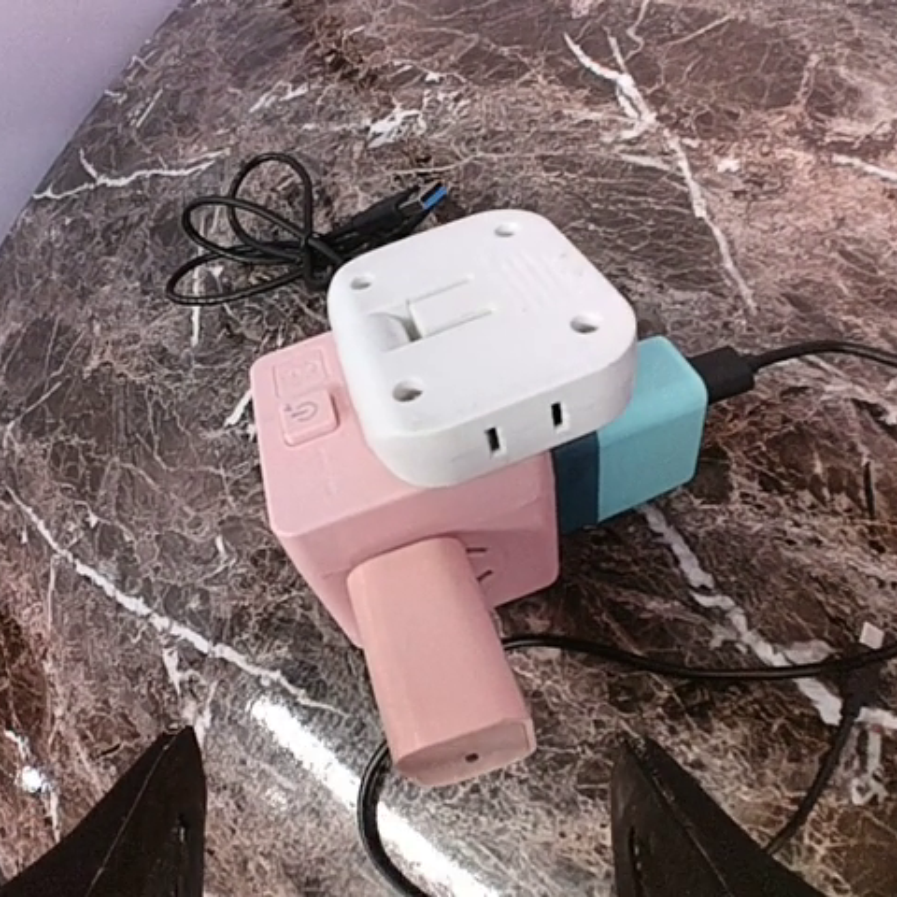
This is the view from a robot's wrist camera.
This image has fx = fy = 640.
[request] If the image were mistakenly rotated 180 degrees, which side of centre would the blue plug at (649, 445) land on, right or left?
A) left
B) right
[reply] A
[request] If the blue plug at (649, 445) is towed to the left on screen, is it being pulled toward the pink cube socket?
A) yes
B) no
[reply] A
